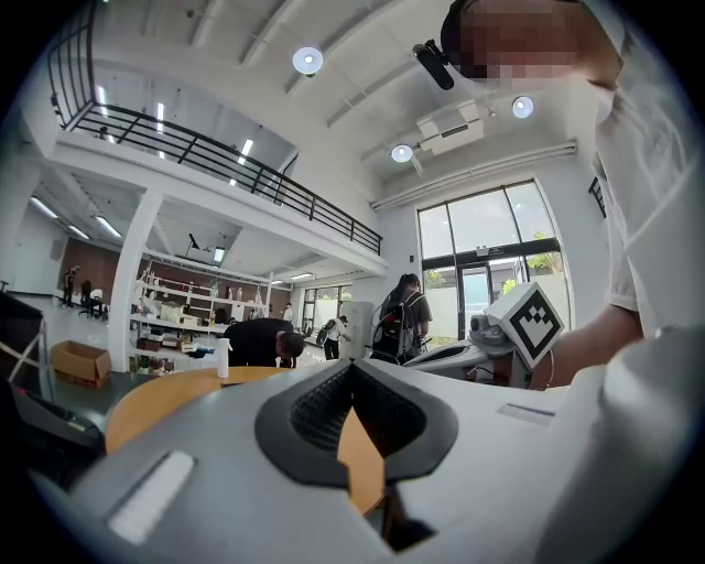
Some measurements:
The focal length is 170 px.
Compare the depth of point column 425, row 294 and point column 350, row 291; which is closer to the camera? point column 425, row 294
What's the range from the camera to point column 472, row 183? approximately 11.6 feet
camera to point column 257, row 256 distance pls approximately 14.1 feet
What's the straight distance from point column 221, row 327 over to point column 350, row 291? approximately 14.1 feet
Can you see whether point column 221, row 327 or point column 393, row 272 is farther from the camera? point column 393, row 272
